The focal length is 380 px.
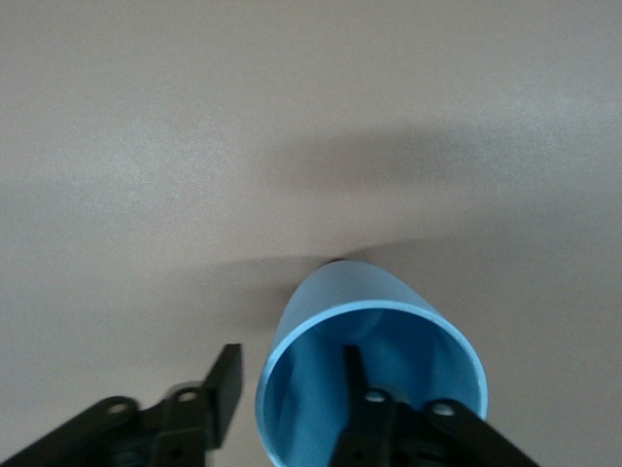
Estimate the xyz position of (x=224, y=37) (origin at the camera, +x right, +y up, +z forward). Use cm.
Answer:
(-4.7, 10.5, 19.6)

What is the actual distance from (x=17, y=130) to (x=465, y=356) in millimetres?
243

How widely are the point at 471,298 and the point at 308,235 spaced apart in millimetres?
106

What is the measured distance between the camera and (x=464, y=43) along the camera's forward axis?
0.658ft

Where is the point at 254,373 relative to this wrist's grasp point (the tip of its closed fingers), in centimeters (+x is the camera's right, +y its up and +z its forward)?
(-2.6, -2.1, 6.6)

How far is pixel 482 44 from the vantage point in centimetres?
20.1

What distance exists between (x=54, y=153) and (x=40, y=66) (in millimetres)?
44

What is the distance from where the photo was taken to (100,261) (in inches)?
8.45

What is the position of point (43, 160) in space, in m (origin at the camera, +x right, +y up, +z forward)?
(-0.148, 0.042, 0.204)

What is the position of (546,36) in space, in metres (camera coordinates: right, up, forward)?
(0.126, 0.108, 0.201)

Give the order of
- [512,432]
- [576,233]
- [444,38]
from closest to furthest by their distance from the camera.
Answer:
1. [444,38]
2. [576,233]
3. [512,432]

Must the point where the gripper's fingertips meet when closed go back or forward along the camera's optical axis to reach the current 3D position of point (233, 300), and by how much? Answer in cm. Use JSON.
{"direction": "forward", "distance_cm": 5.7}

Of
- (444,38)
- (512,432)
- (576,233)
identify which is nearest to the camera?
(444,38)

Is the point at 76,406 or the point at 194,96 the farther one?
the point at 76,406

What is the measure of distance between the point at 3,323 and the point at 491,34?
320 mm

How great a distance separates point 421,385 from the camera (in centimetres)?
15.8

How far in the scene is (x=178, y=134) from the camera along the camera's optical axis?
0.204 m

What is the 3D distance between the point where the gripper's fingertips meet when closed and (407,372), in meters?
0.054

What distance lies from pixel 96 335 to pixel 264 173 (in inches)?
5.47

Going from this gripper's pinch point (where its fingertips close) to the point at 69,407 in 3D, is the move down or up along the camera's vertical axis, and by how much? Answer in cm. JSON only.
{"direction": "down", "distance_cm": 4.2}

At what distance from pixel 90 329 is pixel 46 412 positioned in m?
0.063

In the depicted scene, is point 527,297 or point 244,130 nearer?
point 244,130

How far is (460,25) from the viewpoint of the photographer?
19.9 centimetres

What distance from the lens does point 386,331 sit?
0.206 metres

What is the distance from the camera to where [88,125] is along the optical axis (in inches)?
7.92

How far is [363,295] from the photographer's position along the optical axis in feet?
0.406
